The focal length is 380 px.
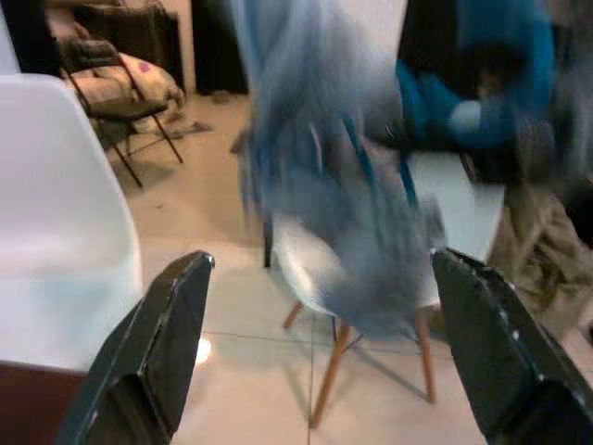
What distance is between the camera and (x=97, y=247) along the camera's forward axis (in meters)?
0.817

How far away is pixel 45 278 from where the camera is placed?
2.526 ft

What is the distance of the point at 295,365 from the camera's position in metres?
0.998

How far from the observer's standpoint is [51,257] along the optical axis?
0.800 metres

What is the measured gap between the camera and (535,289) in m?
0.964

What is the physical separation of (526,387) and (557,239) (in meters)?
1.048

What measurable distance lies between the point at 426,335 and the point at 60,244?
0.910 m

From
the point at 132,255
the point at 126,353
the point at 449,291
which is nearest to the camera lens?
the point at 126,353

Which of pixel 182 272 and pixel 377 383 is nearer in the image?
pixel 182 272

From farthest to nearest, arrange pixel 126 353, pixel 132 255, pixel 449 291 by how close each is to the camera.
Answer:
pixel 132 255, pixel 449 291, pixel 126 353

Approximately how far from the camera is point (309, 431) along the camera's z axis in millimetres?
874

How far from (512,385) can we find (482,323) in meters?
0.014

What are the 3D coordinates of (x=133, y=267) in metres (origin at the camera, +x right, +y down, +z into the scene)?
(-0.348, 0.094, 0.785)

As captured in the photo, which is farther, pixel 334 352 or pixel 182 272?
pixel 334 352

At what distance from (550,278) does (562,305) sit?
7.6 cm

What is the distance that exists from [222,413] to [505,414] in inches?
37.25

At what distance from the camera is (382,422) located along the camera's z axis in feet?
2.961

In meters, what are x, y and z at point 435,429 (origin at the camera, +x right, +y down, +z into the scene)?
(0.325, 0.497, 0.893)

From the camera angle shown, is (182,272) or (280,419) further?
(280,419)

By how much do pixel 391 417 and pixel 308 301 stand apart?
1.201 feet

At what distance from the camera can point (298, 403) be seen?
3.026 feet

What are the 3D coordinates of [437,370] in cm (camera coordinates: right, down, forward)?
(38.3, 40.9, 103.3)

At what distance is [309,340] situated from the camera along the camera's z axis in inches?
41.87
